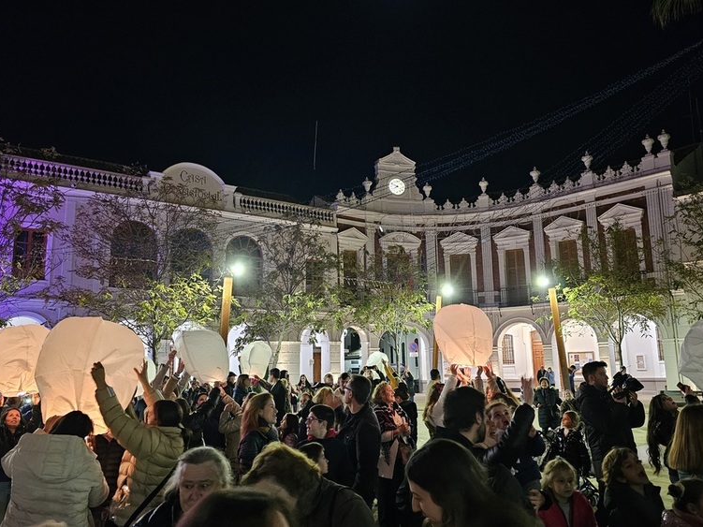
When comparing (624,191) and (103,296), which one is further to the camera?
(624,191)

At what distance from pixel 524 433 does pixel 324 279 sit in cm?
2333

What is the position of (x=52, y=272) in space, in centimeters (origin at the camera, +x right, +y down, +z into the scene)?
(-1110, 35, 2297)

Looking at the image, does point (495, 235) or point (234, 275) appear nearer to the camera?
point (234, 275)

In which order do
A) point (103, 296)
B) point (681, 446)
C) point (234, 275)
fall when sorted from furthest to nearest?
point (234, 275)
point (103, 296)
point (681, 446)

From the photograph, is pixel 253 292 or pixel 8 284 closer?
pixel 8 284

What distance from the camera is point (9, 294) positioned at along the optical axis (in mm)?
17285

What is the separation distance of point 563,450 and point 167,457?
4.80m

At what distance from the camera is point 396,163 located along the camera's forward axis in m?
34.6

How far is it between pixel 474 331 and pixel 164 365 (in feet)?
12.1

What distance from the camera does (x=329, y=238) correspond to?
102 feet

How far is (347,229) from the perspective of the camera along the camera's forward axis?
3210cm

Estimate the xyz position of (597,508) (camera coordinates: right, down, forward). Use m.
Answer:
(2.32, 2.31, 5.79)

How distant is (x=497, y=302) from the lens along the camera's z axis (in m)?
32.7

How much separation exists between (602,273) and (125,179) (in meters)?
19.8

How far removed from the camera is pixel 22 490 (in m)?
3.58

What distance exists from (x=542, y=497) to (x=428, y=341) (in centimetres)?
2975

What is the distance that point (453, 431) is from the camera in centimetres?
397

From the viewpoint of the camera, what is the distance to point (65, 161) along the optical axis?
2599cm

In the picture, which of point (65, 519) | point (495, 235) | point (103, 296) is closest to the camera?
point (65, 519)

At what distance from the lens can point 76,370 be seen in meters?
4.58

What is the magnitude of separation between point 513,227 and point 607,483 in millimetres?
29108

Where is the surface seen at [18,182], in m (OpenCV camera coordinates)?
(-11.78, -2.85, 21.87)
